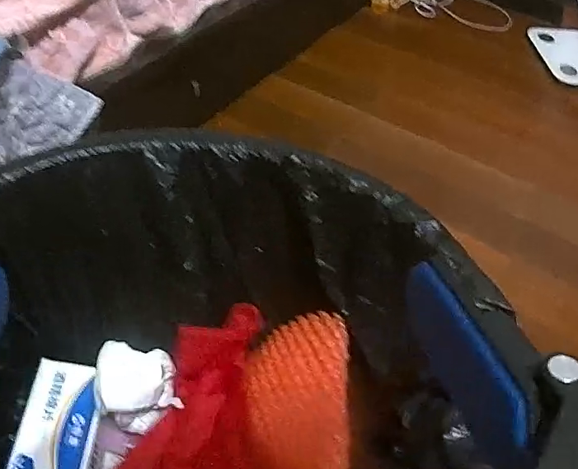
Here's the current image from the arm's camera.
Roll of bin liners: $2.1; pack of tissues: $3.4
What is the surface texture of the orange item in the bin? Bumpy, in small raised rows
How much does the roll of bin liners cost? The roll of bin liners costs $2.1.
Depth reading at the white wad at column 133, row 374? about 29.7 cm
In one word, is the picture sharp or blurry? Blurry
What's the distance to the white-blue packet at column 55, row 436 from the camera position? about 29.0 cm
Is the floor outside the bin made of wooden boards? Yes, it is.
Report the depth value at the black-lined trash bin at column 125, row 164. about 30.7 cm
camera to the red wad at column 199, row 419 distance pls about 29.1 cm
